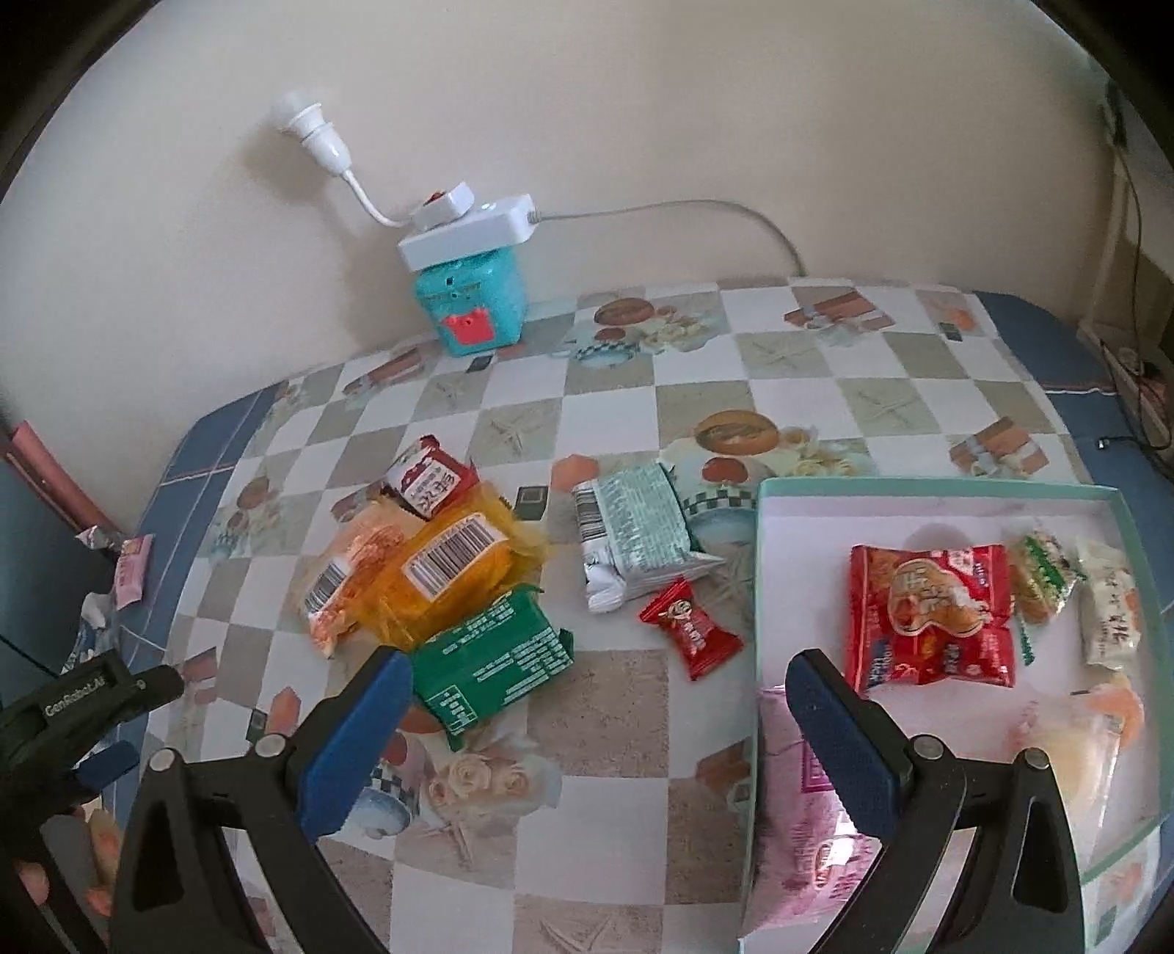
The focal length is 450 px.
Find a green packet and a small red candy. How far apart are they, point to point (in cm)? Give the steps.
Green packet: at (487, 664), depth ≈ 18.5 cm
Small red candy: at (690, 627), depth ≈ 19.3 cm
Gap in the image plane ≈ 9.0 cm
Depth gap = 19.3 - 18.5 = 0.8 cm
Straight-line distance = sqrt(gap in the image plane^2 + depth gap^2) = sqrt(9.0^2 + 0.8^2) = 9.0 cm
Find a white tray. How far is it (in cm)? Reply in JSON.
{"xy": [938, 487], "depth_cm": 19.1}
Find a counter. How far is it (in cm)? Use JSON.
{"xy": [799, 366], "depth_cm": 29.4}
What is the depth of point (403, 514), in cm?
25.8
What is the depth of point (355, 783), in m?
0.069
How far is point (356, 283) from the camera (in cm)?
38.0
